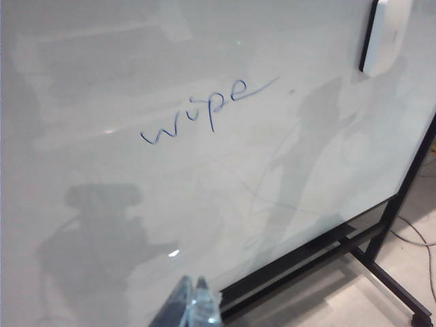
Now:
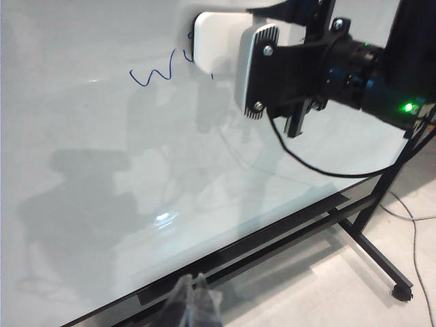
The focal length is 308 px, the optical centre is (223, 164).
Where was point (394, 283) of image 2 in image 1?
[412, 313]
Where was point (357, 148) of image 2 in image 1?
[361, 177]
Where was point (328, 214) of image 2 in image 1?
[339, 243]
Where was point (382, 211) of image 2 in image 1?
[394, 237]
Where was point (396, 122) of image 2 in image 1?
moved
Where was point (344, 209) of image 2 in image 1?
[355, 237]
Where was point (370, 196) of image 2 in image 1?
[379, 223]
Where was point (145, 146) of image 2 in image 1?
[158, 187]
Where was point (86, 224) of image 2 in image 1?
[103, 264]
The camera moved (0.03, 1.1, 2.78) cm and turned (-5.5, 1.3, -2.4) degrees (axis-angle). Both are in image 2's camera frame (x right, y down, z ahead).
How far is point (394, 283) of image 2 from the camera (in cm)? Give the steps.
In image 1: (412, 313)
Lens distortion: small
With the camera's turn undone = (412, 313) rotated by (5.5, -1.3, 2.4) degrees = (390, 283)
Disparity in x = 390 − 394 = -4 px, too small to triangulate
Depth ≈ 124.2 cm
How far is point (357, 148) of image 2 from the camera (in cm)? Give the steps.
In image 1: (361, 177)
Lens distortion: small
With the camera's turn undone = (361, 177) rotated by (5.5, -1.3, 2.4) degrees = (353, 153)
Disparity in y = 153 − 148 = 5 px, too small to triangulate
Depth ≈ 73.3 cm
